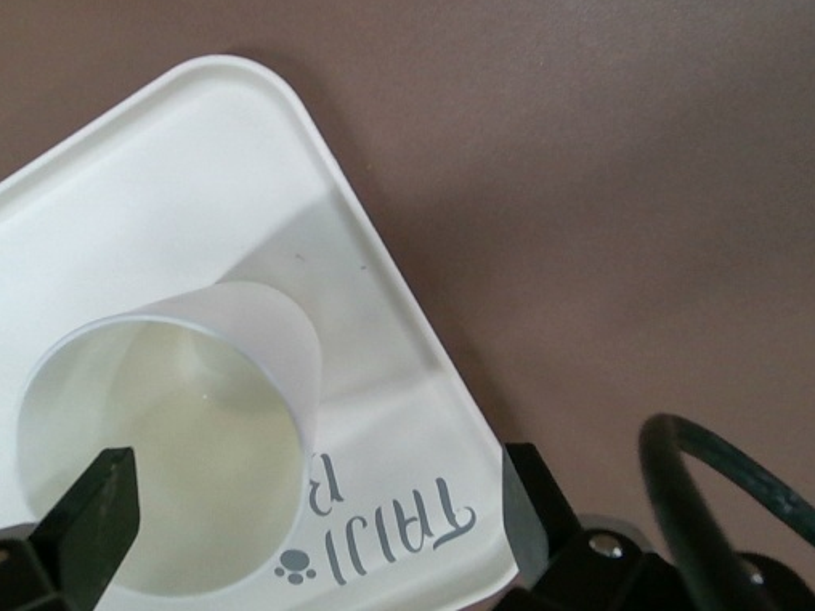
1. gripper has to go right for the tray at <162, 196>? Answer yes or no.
No
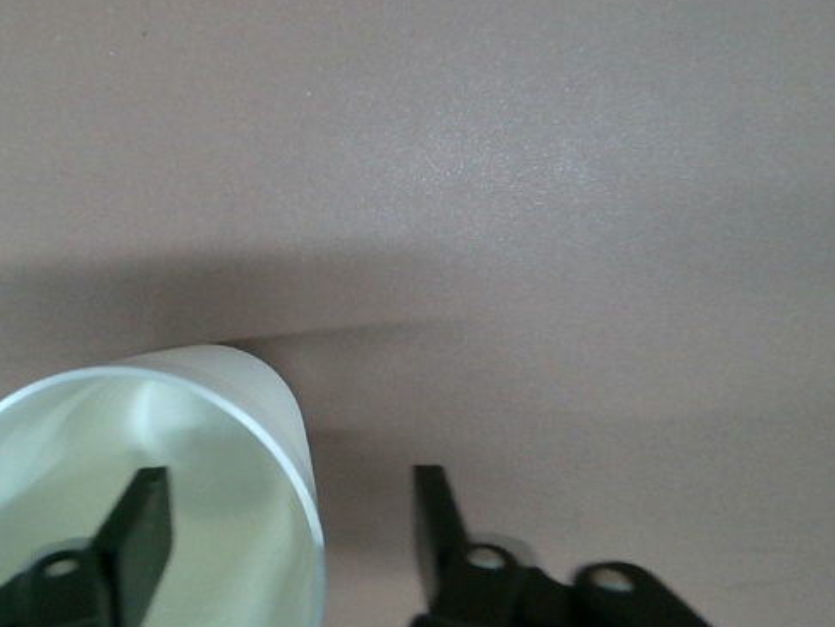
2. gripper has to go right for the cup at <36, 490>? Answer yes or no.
No
